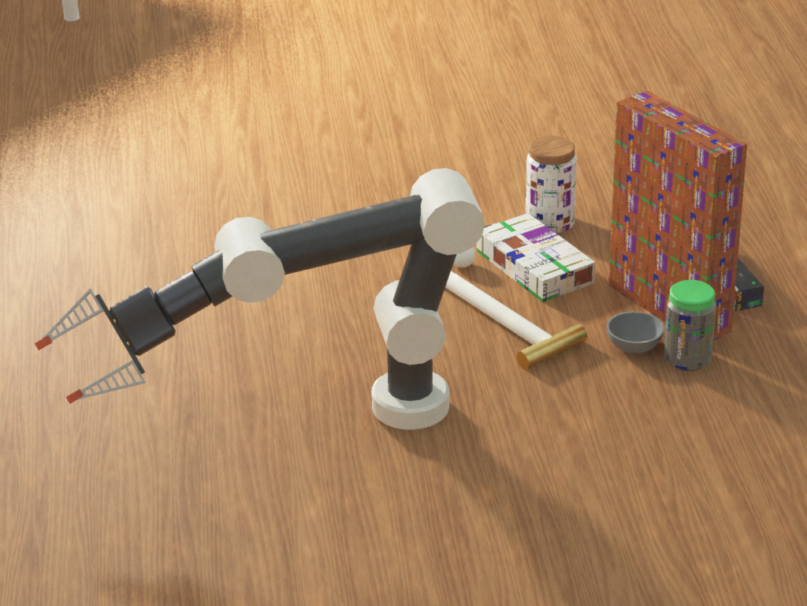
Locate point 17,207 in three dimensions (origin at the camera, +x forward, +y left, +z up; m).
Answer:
(3.407, 0.612, 0.152)

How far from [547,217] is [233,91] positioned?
72.2cm

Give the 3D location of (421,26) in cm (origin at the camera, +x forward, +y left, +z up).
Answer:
(394.5, -3.3, 50.8)

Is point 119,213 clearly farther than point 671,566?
Yes

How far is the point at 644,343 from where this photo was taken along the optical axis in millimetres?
3002

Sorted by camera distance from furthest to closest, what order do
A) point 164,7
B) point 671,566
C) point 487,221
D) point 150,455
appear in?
point 164,7 > point 487,221 > point 150,455 > point 671,566

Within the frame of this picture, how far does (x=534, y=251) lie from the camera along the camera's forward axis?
3200mm

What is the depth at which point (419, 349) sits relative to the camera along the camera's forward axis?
2826 mm

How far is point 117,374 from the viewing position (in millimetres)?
3009

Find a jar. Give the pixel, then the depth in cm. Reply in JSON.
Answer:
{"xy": [689, 325], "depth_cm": 294.9}

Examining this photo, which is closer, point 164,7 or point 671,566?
point 671,566

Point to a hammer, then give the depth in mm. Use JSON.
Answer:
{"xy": [518, 325], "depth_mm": 3061}

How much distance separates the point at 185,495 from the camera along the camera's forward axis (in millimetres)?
2775

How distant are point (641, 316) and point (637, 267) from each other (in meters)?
0.085

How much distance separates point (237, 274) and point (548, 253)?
0.602 metres

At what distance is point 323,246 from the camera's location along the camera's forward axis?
9.091ft

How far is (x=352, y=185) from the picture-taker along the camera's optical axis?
3450mm

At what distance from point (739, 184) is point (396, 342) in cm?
53.1

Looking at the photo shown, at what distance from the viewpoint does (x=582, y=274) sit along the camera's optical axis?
3169mm
